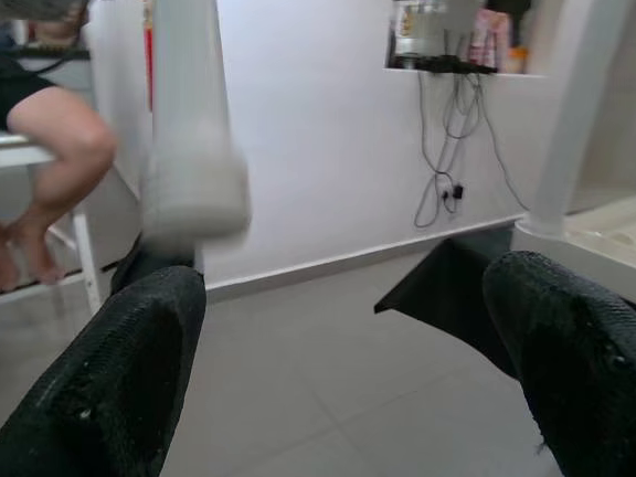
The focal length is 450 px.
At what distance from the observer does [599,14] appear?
452mm

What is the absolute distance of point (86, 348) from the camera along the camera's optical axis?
2.62 inches

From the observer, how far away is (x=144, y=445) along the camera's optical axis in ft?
0.234

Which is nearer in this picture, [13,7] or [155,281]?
[155,281]

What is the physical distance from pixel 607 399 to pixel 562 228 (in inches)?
21.91

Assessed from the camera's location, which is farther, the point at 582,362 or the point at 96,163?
the point at 96,163

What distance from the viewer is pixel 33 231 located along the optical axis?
1.155 m

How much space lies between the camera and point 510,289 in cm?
8.9

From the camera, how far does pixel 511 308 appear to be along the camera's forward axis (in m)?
0.089

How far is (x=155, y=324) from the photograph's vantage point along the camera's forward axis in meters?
0.074

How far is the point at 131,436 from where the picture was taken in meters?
0.067

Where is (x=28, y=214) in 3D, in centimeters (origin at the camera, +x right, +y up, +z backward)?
(-74.5, 6.2, -114.1)

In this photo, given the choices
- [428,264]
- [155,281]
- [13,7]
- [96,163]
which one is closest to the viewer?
[155,281]

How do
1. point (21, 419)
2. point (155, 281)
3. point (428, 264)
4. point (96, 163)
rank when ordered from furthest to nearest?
point (96, 163) > point (428, 264) > point (155, 281) > point (21, 419)

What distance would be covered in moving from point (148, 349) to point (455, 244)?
56.4cm

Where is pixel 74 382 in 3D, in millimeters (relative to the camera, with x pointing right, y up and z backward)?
(-33, -20, -62)

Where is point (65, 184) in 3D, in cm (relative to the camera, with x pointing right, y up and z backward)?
(-61.9, 13.2, -108.9)

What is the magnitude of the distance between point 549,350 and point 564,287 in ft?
0.036

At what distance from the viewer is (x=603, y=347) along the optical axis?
6.5 centimetres

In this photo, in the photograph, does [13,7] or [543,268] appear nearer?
[543,268]

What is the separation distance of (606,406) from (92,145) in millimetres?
1177

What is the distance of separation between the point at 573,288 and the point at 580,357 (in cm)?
1.2

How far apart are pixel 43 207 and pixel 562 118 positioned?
1.149 m
